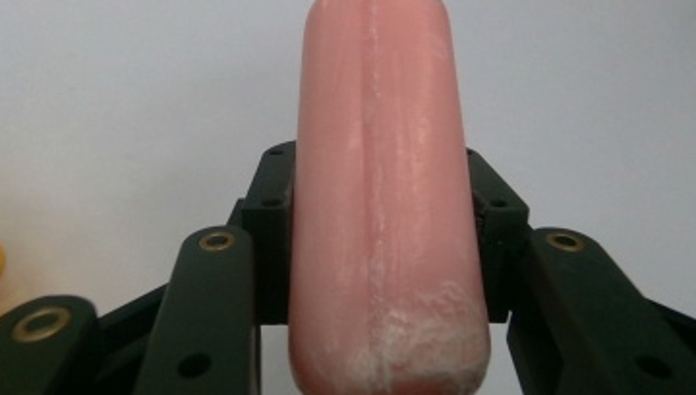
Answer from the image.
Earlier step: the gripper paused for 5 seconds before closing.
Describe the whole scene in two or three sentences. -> A smooth pink object with rounded ends and a seam along its length sits between the black jaws of a gripper, with whitish scuffs near its lower end. Behind it is a plain pale grey background. A bit of something yellow shows at the left edge.
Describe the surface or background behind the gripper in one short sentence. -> It is a plain, pale grey surface.
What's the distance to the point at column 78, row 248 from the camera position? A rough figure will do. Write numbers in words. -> one hundred eighty-three millimetres
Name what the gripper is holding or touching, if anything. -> A pink, rounded, elongated object
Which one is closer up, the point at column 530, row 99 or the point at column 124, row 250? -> the point at column 124, row 250
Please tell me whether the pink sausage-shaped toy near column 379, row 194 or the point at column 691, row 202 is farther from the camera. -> the point at column 691, row 202
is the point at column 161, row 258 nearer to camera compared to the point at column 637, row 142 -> yes
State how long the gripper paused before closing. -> 5 seconds
